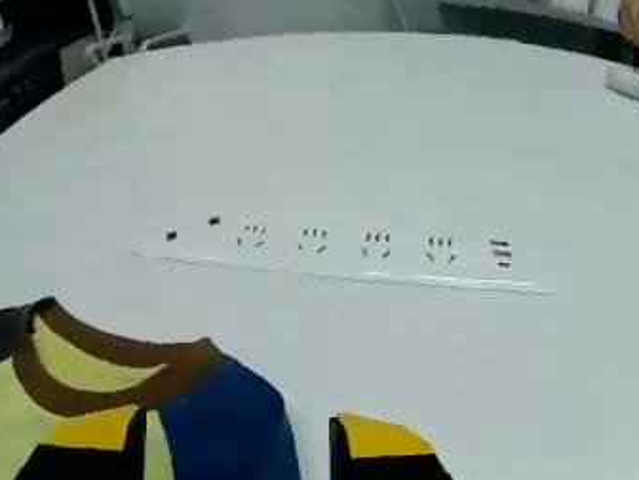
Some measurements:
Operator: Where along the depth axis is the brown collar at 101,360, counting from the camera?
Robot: 19.2 centimeters
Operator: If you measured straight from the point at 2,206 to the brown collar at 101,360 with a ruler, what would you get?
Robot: 28.1 centimeters
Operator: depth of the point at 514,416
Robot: 16.6 centimeters
